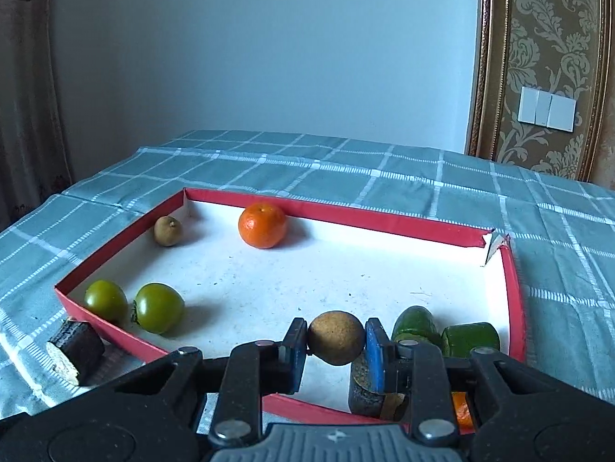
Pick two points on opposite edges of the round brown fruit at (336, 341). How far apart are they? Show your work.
True size ≈ 2.1 cm
Opposite edges: (336, 310), (336, 366)
Size in pixels = 366 − 310 = 56 px
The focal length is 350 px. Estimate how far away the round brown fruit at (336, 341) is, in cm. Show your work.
Distance = focal length × true size ÷ size in pixels = 350 × 2.1 ÷ 56 = 13.1 cm
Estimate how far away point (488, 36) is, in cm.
62.9
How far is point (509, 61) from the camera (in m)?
0.660
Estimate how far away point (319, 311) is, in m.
0.246
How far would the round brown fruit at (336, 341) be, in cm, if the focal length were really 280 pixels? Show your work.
Distance = focal length × true size ÷ size in pixels = 280 × 2.1 ÷ 56 = 10.5 cm
